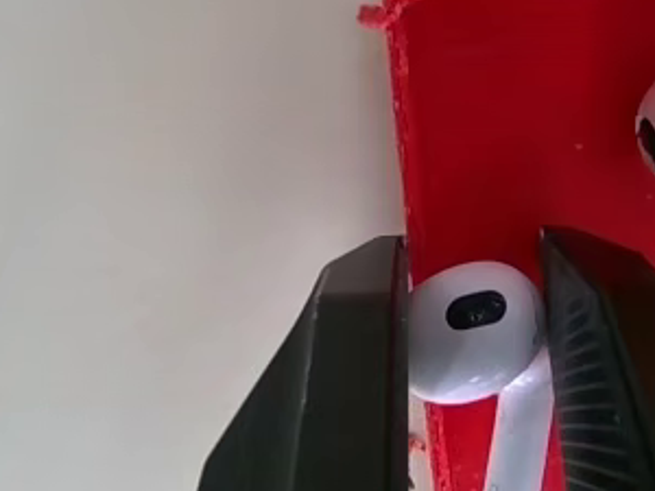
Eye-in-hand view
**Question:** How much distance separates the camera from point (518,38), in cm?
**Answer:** 10.0

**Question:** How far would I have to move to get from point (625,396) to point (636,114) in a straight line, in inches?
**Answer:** 1.9

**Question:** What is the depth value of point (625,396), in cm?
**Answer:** 6.6

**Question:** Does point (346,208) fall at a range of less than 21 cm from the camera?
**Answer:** Yep

